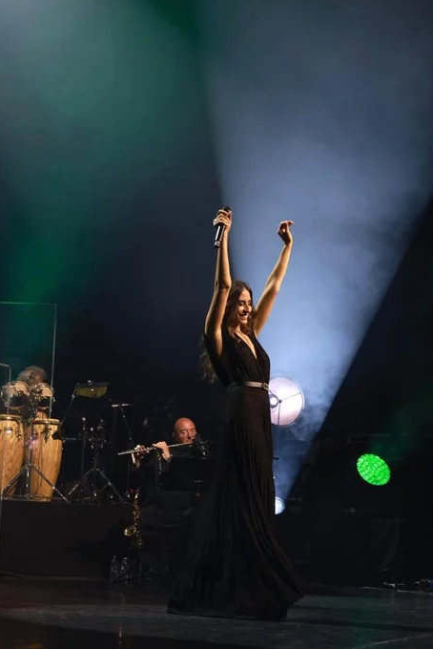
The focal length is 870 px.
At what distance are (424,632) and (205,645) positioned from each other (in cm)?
110

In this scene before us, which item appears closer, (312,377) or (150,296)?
(312,377)

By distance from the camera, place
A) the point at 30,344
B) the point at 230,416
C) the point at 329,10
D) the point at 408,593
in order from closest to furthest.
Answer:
the point at 230,416, the point at 408,593, the point at 329,10, the point at 30,344

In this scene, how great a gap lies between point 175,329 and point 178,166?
1.86 meters

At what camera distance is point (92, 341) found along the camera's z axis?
32.1 feet

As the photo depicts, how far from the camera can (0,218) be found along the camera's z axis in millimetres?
8738

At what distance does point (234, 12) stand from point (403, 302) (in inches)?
115

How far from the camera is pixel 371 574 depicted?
704 centimetres

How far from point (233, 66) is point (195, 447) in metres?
3.34

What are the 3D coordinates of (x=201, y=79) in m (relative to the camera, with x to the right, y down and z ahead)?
(-0.13, -2.22, 7.92)

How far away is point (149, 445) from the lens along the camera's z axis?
8795mm

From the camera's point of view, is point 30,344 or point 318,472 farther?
point 30,344

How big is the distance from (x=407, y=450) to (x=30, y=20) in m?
5.04

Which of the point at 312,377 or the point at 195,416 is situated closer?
the point at 312,377

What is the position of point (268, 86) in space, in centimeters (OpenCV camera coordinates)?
(45, -207, 760)

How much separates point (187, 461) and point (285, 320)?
1.62 meters

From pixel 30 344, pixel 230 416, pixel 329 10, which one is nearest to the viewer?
pixel 230 416

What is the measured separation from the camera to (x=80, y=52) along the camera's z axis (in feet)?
26.2

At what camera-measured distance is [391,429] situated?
24.4 feet

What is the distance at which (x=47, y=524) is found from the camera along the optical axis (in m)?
7.12

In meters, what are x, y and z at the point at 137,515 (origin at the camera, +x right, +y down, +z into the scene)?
(-0.63, 1.53, 7.01)

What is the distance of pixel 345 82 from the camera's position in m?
7.34

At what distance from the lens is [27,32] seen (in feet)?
26.1
